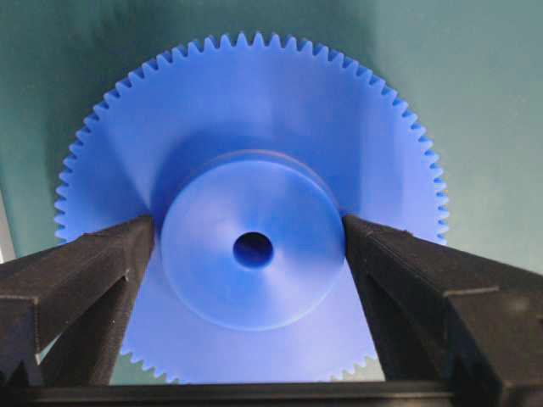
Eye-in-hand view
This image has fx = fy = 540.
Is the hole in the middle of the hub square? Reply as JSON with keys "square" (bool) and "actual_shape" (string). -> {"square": false, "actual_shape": "round"}
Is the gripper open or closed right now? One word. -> Closed
how far away is the point at (x=31, y=287) from the spot seen at (x=254, y=153)
Measure in inches. A rough figure will do. -> ~3 in
I need to know which of the point at (x=337, y=287) and the point at (x=357, y=231) is farther from the camera. -> the point at (x=337, y=287)
closer to camera: the point at (x=31, y=287) or the point at (x=534, y=155)? -> the point at (x=31, y=287)
Which of the spot seen at (x=254, y=153) or the point at (x=407, y=331) is the shorter distance from the camera? -> the point at (x=407, y=331)
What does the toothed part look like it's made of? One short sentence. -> It looks like it's made of plastic.
